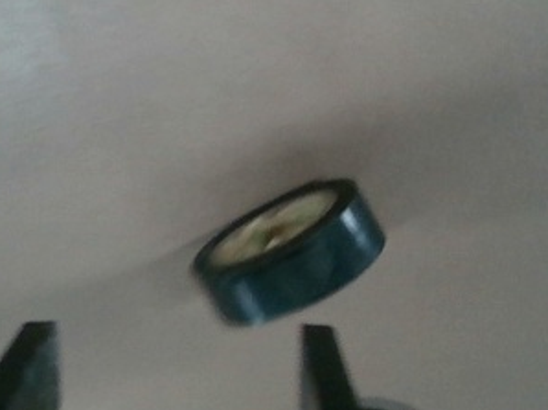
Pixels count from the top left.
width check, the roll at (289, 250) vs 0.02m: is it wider Yep
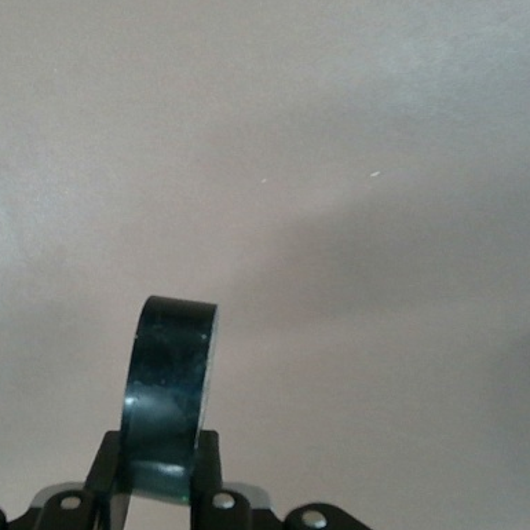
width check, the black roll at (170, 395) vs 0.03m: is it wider Nope
